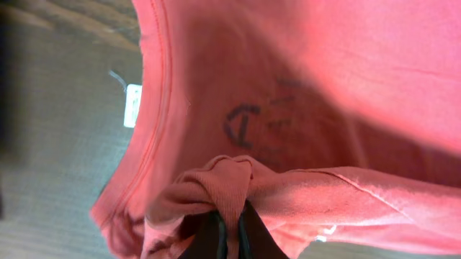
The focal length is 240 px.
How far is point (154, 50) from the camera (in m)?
0.17
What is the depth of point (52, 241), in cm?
19.4
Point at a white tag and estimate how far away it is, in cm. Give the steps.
Position in the image: (133, 88)
Opposite edges: (130, 127), (134, 84)
Span in pixels = sqrt((134 - 130)^2 + (127 - 84)^2) = 43 px
Real span: about 3.4 cm
Depth = focal length * real span / span in pixels = 240 * 3.4 / 43 = 19.0 cm
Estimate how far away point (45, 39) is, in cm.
16.5
